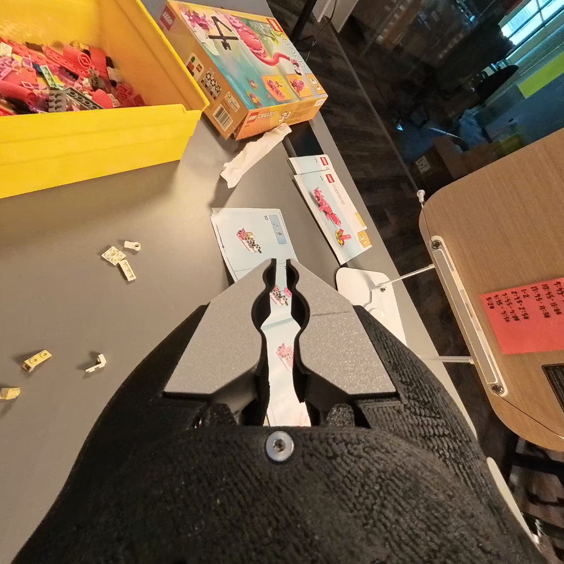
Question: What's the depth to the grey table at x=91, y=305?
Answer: 24.5 centimetres.

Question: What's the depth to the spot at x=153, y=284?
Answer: 28.1 centimetres.

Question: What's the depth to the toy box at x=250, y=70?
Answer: 39.6 centimetres.

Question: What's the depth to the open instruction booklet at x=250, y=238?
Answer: 37.2 centimetres.

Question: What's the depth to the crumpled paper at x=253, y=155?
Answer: 41.5 centimetres.

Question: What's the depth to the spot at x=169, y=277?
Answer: 29.3 centimetres.

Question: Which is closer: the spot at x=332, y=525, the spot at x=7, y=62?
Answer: The spot at x=332, y=525.

